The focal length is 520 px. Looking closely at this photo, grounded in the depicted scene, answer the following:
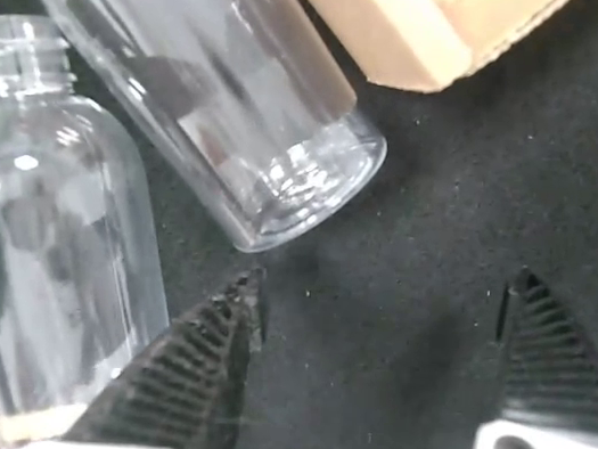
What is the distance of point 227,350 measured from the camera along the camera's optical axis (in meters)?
0.103

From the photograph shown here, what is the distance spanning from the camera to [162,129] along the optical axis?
0.328ft

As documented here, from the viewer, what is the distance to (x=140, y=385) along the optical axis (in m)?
0.091

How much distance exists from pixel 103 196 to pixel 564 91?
11.9cm

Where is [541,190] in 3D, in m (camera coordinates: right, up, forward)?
(0.068, 0.009, 0.144)

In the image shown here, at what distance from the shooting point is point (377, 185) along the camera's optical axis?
0.140 metres

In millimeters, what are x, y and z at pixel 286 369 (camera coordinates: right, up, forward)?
(-4, -43, 154)

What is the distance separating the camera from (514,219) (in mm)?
146

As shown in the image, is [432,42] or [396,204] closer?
[432,42]

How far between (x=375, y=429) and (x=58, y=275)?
0.345 feet

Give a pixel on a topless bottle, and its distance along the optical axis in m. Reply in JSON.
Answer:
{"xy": [209, 75], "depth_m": 0.095}

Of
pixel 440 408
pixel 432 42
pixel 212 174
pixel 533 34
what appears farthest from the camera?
pixel 440 408

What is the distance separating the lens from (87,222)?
0.366ft

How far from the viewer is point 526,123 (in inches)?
5.42

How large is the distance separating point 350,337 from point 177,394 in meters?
0.072

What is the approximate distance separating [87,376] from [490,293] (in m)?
0.111

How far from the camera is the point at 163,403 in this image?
89 mm

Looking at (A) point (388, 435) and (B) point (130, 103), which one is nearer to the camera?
(B) point (130, 103)
